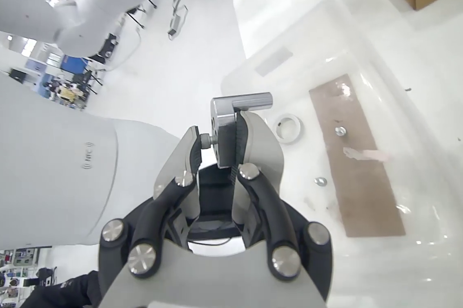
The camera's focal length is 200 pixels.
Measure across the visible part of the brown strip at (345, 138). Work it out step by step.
Real span: about 21.4 cm
Opposite edges: (328, 82), (376, 236)
Apparent span = sqrt((376 - 328)^2 + (236 - 82)^2) = 161 px
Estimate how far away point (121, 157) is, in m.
0.305
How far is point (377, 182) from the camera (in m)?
0.233
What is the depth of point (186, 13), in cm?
229.1
